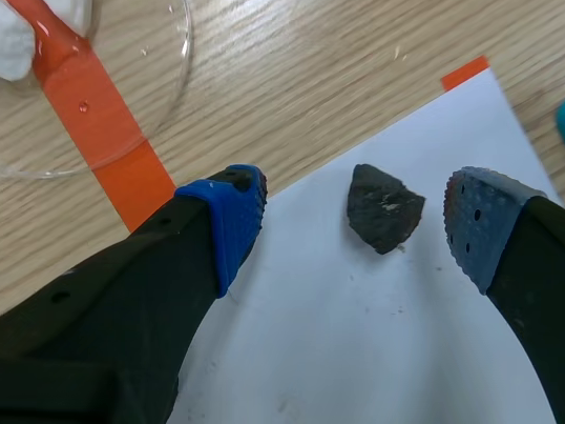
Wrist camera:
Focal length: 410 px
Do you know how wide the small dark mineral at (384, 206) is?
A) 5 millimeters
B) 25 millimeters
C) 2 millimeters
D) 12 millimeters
B
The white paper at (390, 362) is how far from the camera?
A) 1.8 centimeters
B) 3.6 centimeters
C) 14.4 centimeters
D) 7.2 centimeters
C
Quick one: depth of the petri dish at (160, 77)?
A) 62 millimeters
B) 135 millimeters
B
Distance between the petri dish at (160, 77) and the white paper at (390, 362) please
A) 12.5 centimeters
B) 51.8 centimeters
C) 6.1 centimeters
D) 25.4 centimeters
A
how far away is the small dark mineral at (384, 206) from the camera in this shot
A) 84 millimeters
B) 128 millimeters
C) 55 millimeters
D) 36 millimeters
B
